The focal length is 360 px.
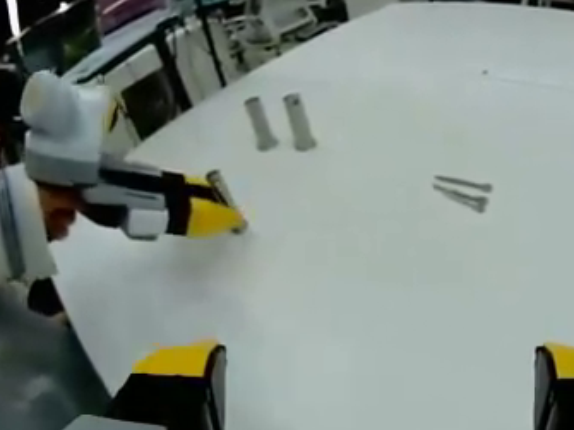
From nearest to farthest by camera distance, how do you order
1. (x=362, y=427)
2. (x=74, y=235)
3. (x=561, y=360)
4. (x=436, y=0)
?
(x=561, y=360) < (x=362, y=427) < (x=74, y=235) < (x=436, y=0)

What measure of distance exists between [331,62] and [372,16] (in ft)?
1.33

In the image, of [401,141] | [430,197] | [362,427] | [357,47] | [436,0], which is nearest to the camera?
[362,427]

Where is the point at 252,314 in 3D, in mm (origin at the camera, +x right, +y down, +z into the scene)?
(-27, 73, 262)

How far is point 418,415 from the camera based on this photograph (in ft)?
0.55

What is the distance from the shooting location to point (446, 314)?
0.21 m

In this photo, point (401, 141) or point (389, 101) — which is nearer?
point (401, 141)

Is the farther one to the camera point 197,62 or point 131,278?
point 197,62

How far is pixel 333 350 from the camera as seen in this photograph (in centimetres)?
21.9

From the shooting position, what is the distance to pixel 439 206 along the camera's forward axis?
11.06 inches

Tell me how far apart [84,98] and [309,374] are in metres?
0.23

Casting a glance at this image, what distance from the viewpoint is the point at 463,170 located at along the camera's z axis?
305 millimetres

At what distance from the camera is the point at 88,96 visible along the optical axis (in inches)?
8.66

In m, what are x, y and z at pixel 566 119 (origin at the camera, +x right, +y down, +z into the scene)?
(0.312, -0.108, 0.311)

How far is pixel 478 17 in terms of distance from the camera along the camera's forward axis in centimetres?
69.3

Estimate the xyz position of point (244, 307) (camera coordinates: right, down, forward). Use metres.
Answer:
(-0.034, 0.070, 0.269)

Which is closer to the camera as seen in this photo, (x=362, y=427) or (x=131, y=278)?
(x=362, y=427)

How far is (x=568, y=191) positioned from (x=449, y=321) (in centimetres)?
16.5

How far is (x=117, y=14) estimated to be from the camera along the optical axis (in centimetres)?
74.8

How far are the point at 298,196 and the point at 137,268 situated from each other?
18.1 centimetres

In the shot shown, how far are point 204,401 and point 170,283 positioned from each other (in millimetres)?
250

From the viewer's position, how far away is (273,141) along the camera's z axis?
0.44 meters

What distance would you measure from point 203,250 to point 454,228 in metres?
0.22
